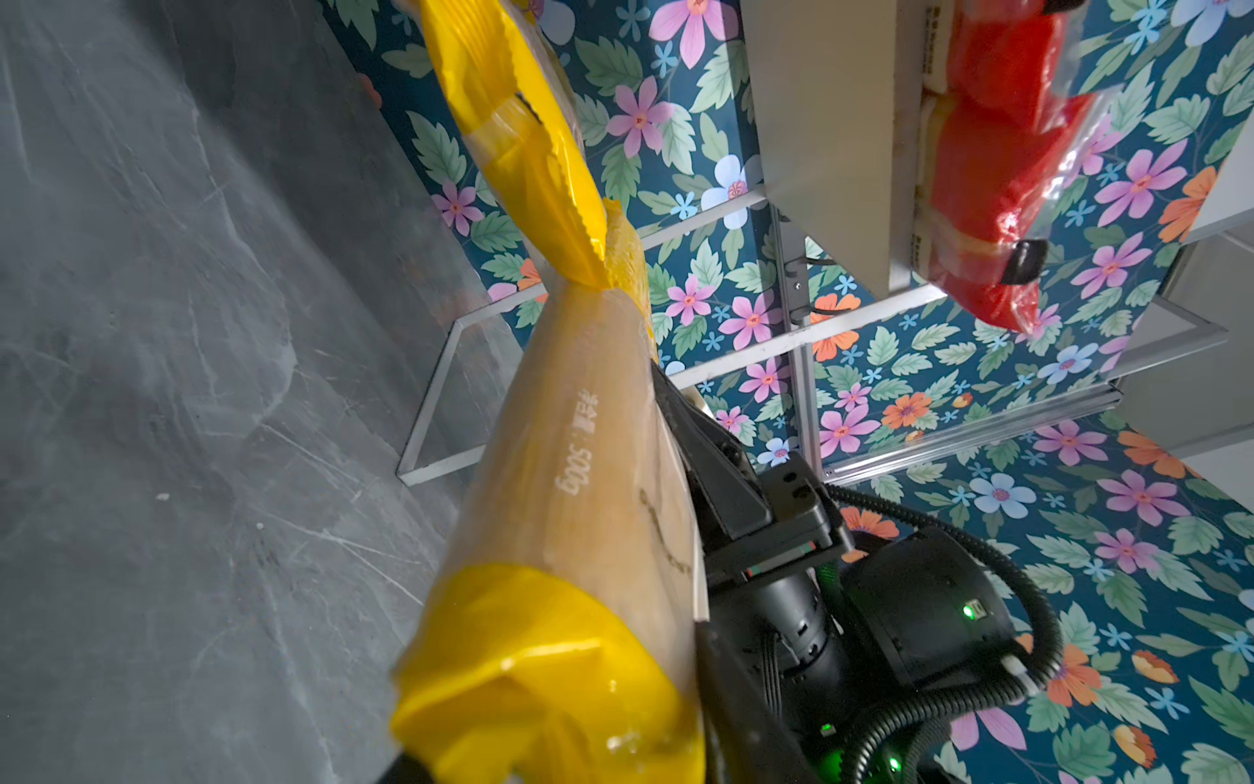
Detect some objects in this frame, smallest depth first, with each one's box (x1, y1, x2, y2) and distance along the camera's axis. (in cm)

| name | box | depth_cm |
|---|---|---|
| red plastic bag | [924, 0, 1085, 132] | 13.6 |
| red plastic bag | [916, 94, 1105, 286] | 16.1 |
| red plastic bag | [927, 260, 1040, 333] | 18.0 |

